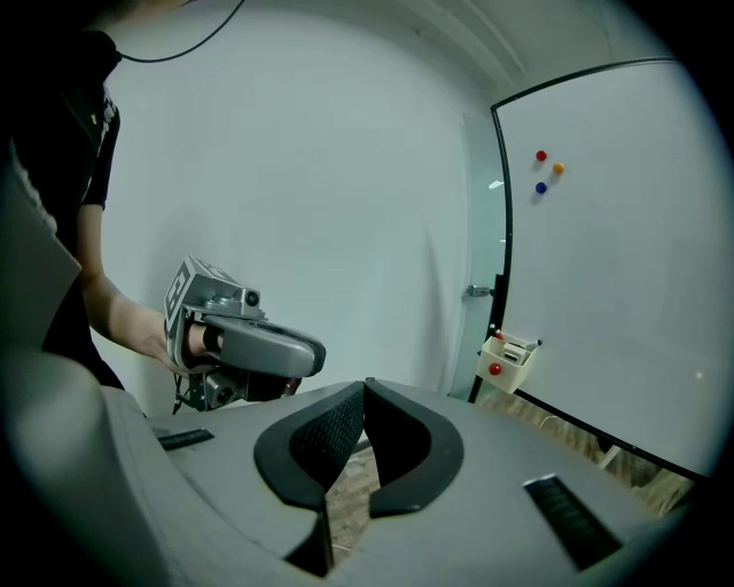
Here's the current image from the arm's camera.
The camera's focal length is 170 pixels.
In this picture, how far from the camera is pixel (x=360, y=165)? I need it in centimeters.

It's about 63.7 cm away.

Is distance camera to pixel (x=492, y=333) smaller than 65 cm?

yep

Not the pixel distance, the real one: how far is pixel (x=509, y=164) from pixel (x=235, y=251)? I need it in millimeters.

It comes to 888 mm.

